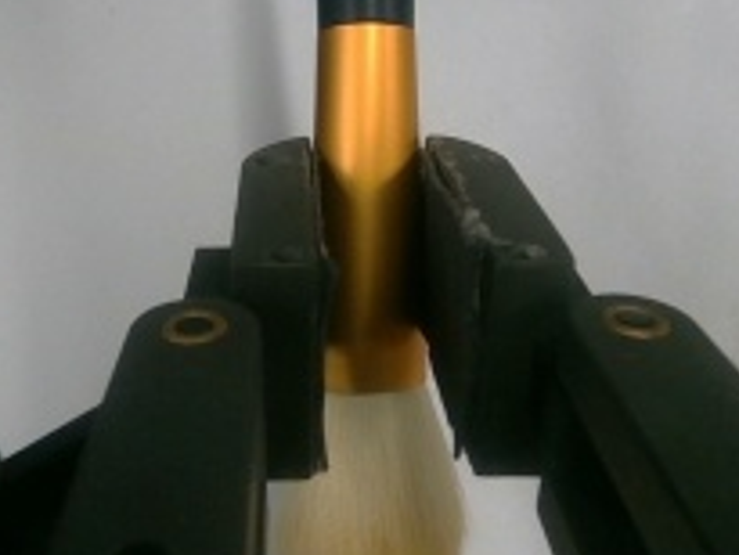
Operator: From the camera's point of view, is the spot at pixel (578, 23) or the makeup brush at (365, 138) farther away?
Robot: the spot at pixel (578, 23)
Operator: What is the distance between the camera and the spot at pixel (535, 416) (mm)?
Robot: about 80 millimeters
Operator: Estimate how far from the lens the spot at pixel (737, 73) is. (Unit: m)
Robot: about 0.197 meters
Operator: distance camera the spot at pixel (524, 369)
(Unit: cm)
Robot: about 7.7 centimeters
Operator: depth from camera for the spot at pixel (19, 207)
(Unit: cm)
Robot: about 20.1 centimeters
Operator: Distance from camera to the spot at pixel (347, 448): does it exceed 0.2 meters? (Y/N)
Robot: N
